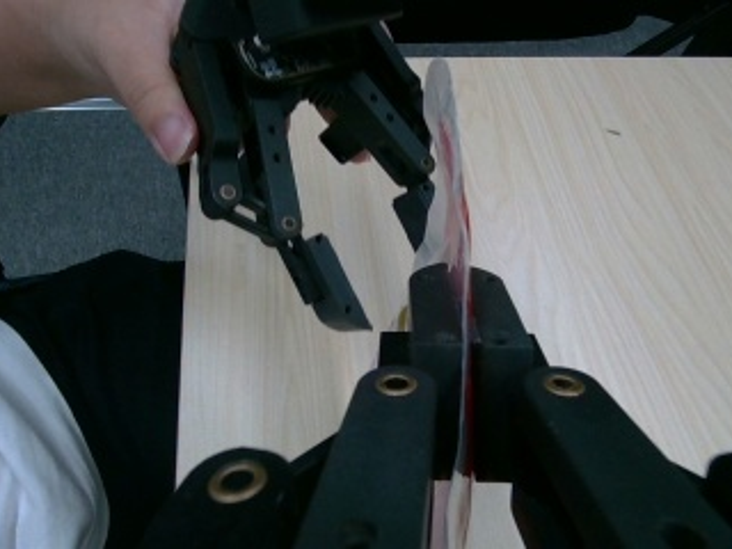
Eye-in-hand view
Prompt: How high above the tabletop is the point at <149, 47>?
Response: 19.1 centimetres

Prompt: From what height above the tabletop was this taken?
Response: 31.6 centimetres

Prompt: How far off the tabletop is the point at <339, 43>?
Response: 19.2 centimetres

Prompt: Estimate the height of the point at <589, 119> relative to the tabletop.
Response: 0.0 centimetres

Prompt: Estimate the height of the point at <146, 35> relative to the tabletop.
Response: 19.2 centimetres

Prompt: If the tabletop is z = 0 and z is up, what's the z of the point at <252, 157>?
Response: 17.7 centimetres

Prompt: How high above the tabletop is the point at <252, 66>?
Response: 19.8 centimetres

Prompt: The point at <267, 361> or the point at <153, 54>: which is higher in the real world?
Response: the point at <153, 54>

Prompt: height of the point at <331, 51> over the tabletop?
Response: 19.2 centimetres

